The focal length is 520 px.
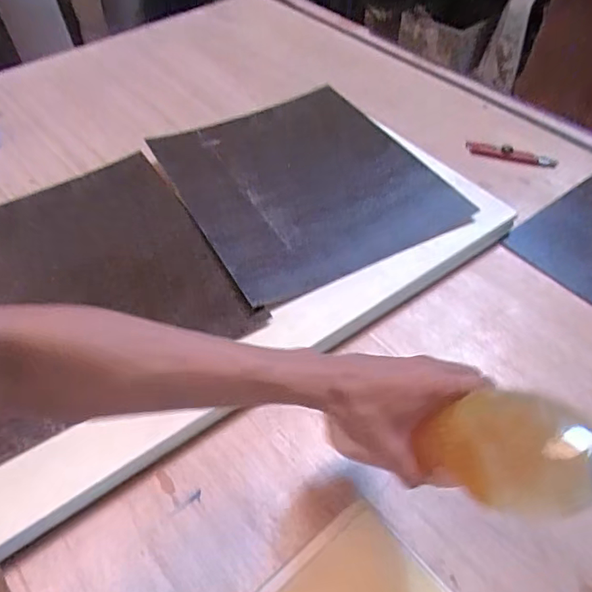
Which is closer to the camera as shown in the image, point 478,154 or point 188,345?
point 188,345

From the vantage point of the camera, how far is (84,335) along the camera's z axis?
0.34 m

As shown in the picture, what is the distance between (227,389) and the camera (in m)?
0.38

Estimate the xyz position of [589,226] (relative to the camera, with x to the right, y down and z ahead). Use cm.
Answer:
(48.9, -11.6, 86.1)

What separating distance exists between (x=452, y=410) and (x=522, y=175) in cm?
71.6

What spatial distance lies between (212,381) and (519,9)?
197.8 cm

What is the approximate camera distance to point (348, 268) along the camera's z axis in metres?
0.77

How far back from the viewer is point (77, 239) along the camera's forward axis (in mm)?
832

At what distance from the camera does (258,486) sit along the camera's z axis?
23.74 inches

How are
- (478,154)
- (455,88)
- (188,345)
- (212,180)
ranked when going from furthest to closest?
(455,88) > (478,154) > (212,180) > (188,345)

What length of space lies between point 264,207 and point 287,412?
344 mm

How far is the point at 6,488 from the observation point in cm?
56.4

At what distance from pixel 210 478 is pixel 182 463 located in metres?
0.04

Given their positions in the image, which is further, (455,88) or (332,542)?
(455,88)

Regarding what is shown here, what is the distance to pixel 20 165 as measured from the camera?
1024 millimetres

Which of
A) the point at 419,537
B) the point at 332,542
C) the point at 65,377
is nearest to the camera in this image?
the point at 65,377

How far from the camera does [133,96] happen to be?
1.22 meters

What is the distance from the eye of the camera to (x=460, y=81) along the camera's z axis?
1.15m

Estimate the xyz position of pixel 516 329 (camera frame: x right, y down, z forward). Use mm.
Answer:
(318, 48, 744)

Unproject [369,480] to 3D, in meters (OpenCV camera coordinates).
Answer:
(0.086, 0.216, 0.604)

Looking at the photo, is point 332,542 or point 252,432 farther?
point 252,432

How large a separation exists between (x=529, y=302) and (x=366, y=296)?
0.839 feet

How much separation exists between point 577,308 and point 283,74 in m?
0.94
